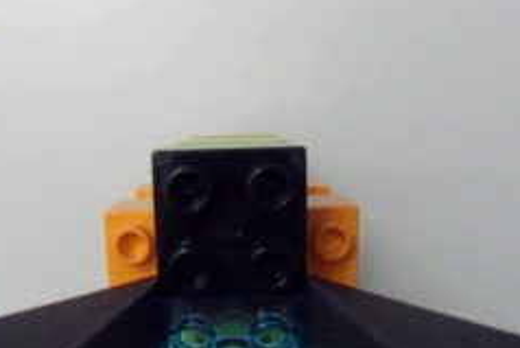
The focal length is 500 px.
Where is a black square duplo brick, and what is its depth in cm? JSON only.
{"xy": [230, 189], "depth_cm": 10.5}
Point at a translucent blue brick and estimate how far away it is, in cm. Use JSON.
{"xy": [230, 338], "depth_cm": 10.5}
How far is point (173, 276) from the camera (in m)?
0.10
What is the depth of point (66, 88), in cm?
22.7
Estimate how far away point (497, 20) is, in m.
0.21
